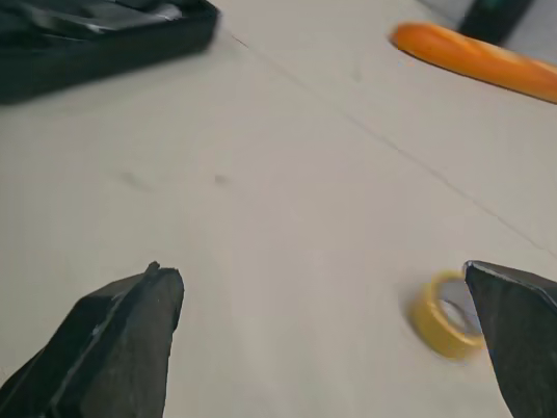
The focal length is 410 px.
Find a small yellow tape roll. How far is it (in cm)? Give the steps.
Pixel: (454, 339)
Edge pixels: (431, 282), (459, 359)
Apparent size = sqrt((459 - 431)^2 + (359 - 282)^2) = 82 px
Real size: about 4.2 cm
Depth = focal length * real size / apparent size = 410 * 4.2 / 82 = 21.0 cm
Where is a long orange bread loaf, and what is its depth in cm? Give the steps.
Pixel: (435, 45)
Edge pixels: (483, 80), (494, 46)
Apparent size = sqrt((494 - 483)^2 + (80 - 46)^2) = 36 px
Real size: about 4.2 cm
Depth = focal length * real size / apparent size = 410 * 4.2 / 36 = 47.8 cm
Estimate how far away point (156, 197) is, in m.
0.227
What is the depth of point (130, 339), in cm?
6.8
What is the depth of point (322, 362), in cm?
19.4
